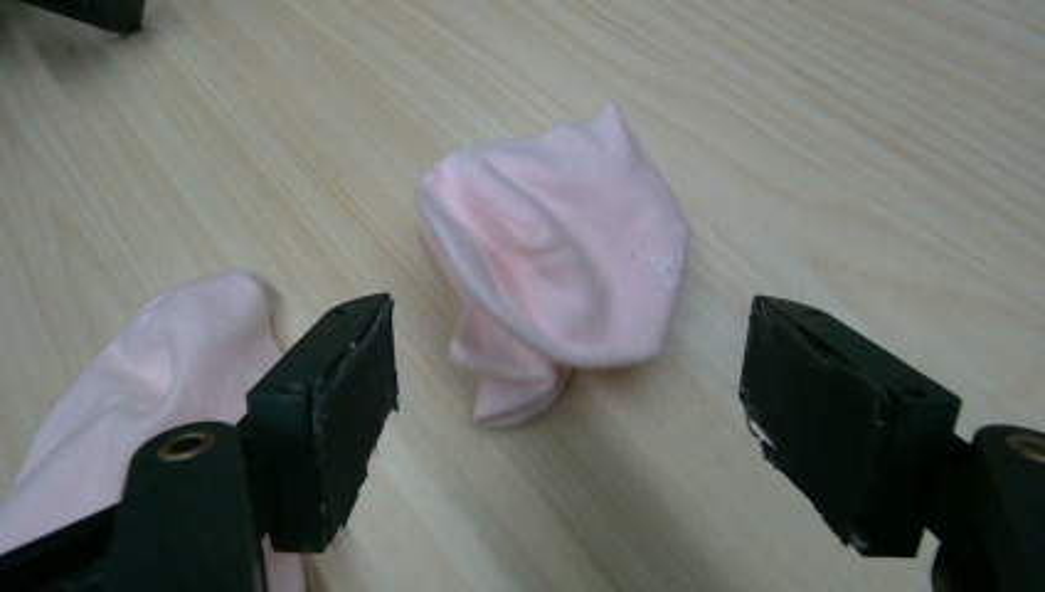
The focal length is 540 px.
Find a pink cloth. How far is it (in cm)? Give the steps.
Position in the image: (555, 228)
Edge pixels: (463, 295), (686, 225)
Span in the image = sqrt((686 - 463)**2 + (295 - 225)**2) = 234 px
True span ~ 6.5 cm
Depth = focal length * true span / span in the image = 540 * 6.5 / 234 = 15.0 cm
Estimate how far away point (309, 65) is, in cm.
21.1
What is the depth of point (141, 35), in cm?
22.6
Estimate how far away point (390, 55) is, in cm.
20.9
